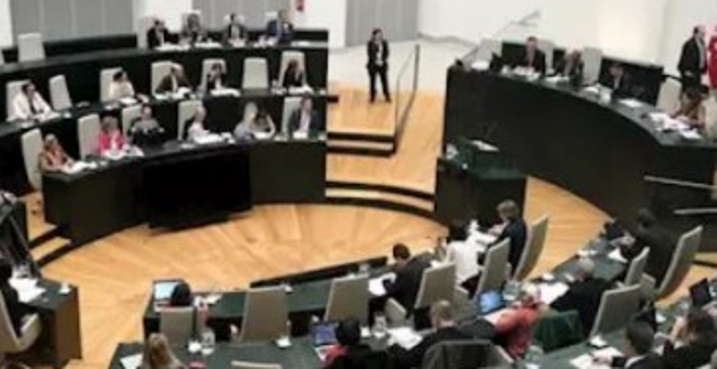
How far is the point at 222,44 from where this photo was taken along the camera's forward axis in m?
15.4

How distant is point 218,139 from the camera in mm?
12610

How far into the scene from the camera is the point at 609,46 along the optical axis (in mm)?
17724

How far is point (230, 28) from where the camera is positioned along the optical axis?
15.6m

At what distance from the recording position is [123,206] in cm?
1194

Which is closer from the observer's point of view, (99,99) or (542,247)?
(542,247)

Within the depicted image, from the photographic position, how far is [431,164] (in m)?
14.2

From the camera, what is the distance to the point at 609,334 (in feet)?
23.9

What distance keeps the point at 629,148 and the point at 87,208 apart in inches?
270

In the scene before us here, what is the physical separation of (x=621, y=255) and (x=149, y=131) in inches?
244

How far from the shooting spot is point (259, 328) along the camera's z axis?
797 centimetres

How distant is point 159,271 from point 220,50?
519cm

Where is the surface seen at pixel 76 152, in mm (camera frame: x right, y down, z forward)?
(-3985, -443, 12722)

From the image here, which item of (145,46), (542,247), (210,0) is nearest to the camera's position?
(542,247)

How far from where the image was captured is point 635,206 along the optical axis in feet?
39.0

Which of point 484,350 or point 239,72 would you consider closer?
point 484,350

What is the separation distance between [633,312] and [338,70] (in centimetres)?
1189

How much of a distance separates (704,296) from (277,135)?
6.73 meters

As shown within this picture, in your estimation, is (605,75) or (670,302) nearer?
(670,302)

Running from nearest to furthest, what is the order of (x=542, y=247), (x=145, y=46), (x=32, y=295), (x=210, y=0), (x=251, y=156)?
(x=32, y=295) → (x=542, y=247) → (x=251, y=156) → (x=145, y=46) → (x=210, y=0)

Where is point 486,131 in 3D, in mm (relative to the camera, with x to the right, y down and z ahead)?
(1916, -809, 14210)

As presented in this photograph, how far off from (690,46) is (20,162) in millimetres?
9942

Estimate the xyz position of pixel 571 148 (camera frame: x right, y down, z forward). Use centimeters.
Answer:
(292, -50, 1317)
